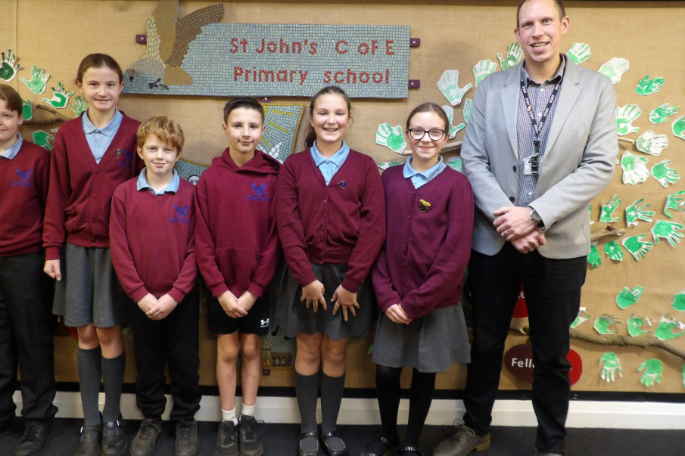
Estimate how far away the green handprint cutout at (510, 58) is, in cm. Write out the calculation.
Edge pixels: (498, 61), (522, 49)
Actual span: about 12.6 cm
Span in the image = sqrt((522 - 498)^2 + (61 - 49)^2) = 27 px
Focal length: about 450 px
Depth = focal length * actual span / span in the image = 450 * 12.6 / 27 = 210.0 cm
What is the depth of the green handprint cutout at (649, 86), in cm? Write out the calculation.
Edge pixels: (636, 85), (663, 85)
Actual span: about 12.4 cm
Span in the image = 663 - 636 = 27 px
Depth = focal length * actual span / span in the image = 450 * 12.4 / 27 = 206.7 cm
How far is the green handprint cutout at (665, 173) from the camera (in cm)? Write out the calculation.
Edge pixels: (658, 162), (672, 184)
Actual span: about 12.5 cm
Span in the image = sqrt((672 - 658)^2 + (184 - 162)^2) = 26 px
Depth = focal length * actual span / span in the image = 450 * 12.5 / 26 = 216.3 cm
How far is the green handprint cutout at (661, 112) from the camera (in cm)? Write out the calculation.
Edge pixels: (649, 121), (675, 106)
Actual span: about 14.5 cm
Span in the image = sqrt((675 - 649)^2 + (121 - 106)^2) = 30 px
Depth = focal length * actual span / span in the image = 450 * 14.5 / 30 = 217.5 cm
